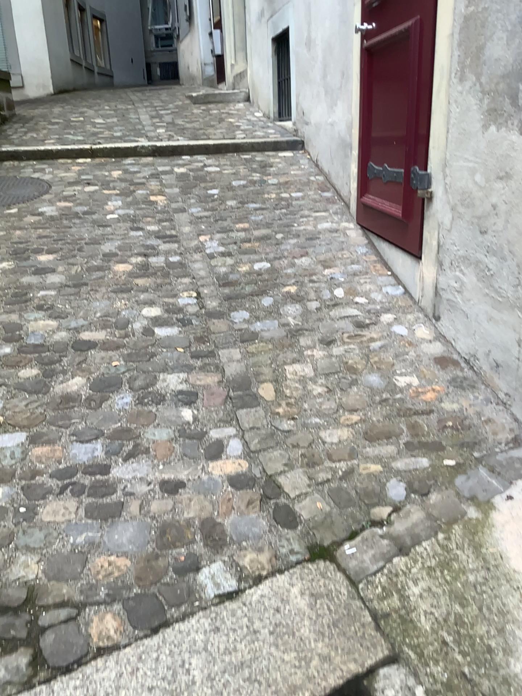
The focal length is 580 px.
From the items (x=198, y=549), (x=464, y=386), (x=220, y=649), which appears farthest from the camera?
(x=464, y=386)

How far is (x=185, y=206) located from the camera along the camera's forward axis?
355cm

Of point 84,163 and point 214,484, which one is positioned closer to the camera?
point 214,484

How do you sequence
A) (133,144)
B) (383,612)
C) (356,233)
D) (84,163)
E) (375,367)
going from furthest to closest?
(133,144), (84,163), (356,233), (375,367), (383,612)

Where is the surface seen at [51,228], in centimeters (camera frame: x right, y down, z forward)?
(-116, -62, 322)

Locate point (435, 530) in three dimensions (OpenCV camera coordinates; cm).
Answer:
(45, 49, 148)

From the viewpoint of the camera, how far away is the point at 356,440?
1.77m

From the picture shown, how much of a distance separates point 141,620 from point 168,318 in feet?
4.40

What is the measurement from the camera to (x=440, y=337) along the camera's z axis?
2197 millimetres

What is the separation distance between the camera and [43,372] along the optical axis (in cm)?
206

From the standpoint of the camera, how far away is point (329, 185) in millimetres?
3844

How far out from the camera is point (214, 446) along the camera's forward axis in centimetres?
178

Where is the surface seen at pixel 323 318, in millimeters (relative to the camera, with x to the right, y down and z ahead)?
(261, -91, 2369)

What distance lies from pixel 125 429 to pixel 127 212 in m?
1.97

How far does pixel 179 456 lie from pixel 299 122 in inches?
147

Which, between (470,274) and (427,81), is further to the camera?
(427,81)

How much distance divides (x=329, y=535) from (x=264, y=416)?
510 mm

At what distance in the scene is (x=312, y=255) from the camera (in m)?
2.89

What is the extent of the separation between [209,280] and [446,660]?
187cm

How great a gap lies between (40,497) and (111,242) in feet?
5.83

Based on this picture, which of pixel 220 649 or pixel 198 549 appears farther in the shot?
pixel 198 549

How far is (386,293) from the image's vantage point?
2.52 m

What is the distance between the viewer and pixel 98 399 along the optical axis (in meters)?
1.95
